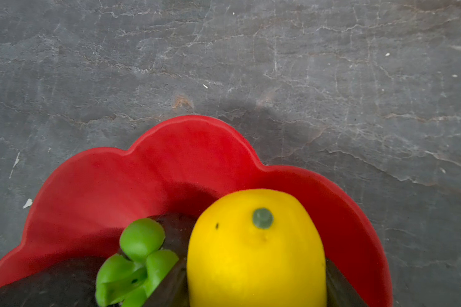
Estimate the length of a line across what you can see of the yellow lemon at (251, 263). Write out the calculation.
True size ≈ 4.8 cm
Opposite edges: (186, 263), (325, 263)
Size in the image = 325 − 186 = 139 px
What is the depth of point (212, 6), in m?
0.205
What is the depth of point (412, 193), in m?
0.143
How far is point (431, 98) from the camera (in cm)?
15.2
